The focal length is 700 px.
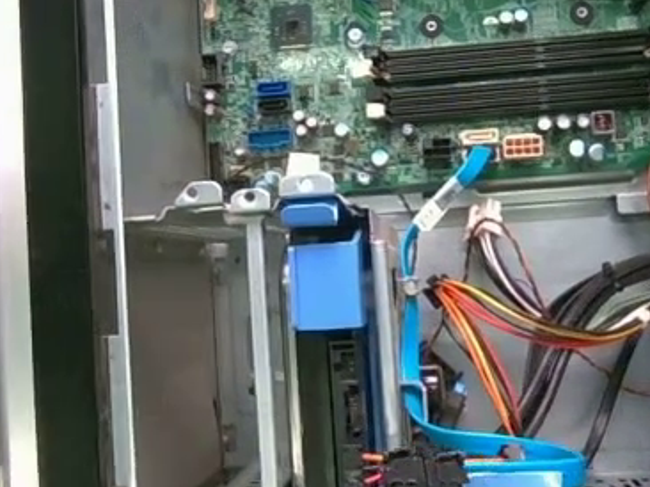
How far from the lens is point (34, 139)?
0.213 m

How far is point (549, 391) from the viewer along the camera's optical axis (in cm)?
29.3

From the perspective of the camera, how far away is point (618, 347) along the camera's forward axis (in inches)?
13.59

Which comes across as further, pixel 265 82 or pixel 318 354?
pixel 265 82

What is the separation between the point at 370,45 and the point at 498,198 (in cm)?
10.1

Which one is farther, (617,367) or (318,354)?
(617,367)

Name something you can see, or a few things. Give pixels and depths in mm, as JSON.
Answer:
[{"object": "disk", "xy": [331, 331], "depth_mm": 218}]

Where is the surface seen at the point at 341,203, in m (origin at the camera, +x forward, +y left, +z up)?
(0.216, -0.005, 0.012)

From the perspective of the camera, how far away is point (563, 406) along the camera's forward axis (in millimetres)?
346

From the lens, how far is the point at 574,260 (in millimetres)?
348

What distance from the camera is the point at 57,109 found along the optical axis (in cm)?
21.3

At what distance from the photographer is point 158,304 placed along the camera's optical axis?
0.300 meters

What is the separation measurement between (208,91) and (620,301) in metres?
0.225

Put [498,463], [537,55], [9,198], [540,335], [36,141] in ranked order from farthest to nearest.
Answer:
[9,198], [537,55], [540,335], [36,141], [498,463]

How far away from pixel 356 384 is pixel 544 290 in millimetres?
166

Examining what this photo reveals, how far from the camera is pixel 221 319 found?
379mm

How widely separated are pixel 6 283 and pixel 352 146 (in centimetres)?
21.1

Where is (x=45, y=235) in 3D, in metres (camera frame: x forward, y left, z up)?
(0.212, 0.082, 0.002)
